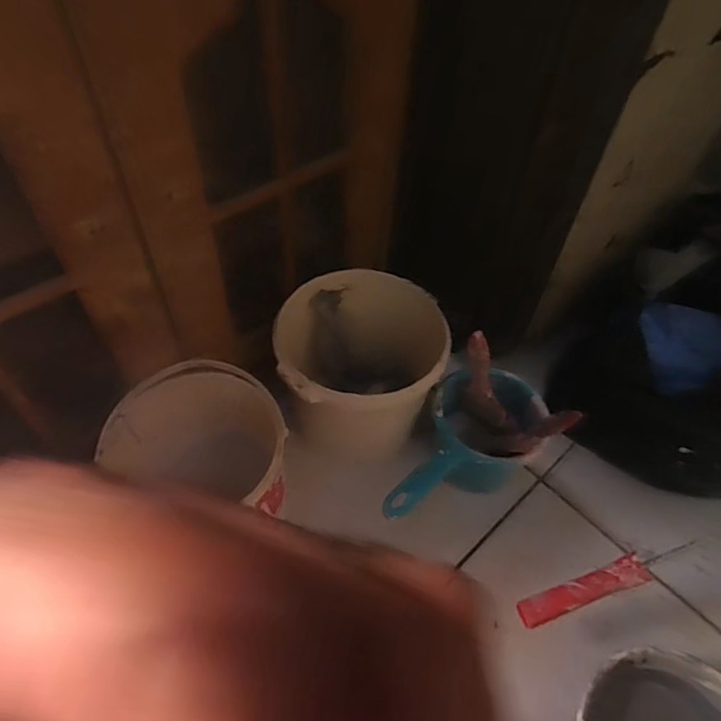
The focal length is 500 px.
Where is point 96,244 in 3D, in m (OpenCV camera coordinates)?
(-0.225, -0.099, 0.429)

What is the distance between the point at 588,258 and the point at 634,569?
0.409m

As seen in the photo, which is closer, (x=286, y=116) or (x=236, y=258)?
(x=286, y=116)

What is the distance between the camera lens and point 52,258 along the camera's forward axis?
426 mm

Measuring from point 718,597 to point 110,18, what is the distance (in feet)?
2.876

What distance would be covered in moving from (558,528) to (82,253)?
64.0 centimetres

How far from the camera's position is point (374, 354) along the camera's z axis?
0.723 metres

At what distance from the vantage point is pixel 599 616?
1.949 feet

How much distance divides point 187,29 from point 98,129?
0.332 feet

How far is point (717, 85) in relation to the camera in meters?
0.645

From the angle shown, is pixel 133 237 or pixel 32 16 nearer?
pixel 32 16

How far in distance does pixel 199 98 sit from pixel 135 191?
95 millimetres

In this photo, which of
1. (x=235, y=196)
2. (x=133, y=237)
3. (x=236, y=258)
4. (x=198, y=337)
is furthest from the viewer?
(x=236, y=258)

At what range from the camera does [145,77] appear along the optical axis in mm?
377

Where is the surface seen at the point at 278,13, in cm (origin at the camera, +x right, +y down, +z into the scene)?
(-6.9, -29.1, 42.1)

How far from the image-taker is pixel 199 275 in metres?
0.525

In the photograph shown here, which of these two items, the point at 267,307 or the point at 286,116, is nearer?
the point at 286,116

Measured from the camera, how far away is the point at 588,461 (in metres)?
0.719

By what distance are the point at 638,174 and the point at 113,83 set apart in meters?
0.618

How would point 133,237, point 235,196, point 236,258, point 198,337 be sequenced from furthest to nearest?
1. point 236,258
2. point 198,337
3. point 235,196
4. point 133,237

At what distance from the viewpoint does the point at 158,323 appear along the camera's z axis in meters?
0.518

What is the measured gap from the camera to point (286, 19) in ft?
1.415

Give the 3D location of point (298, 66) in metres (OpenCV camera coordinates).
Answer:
(-0.058, -0.275, 0.469)
